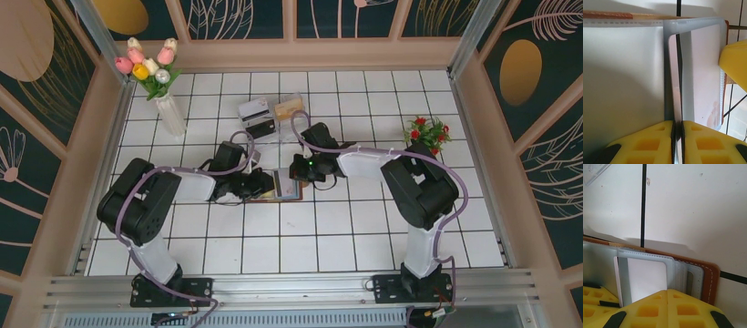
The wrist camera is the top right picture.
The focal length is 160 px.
Am I, at my fingertips, closer than 4.9 centimetres to the card at 675,86? Write 1 for yes and 0 for no.

1

